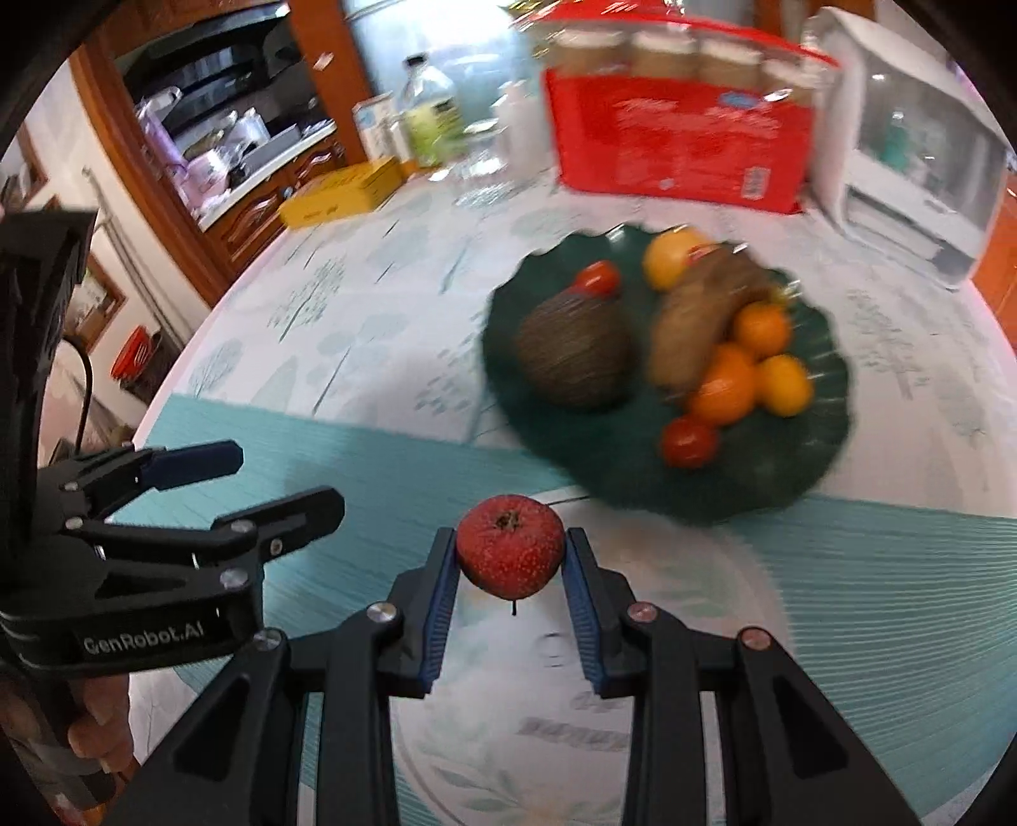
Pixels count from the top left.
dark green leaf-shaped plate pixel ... (820, 445)
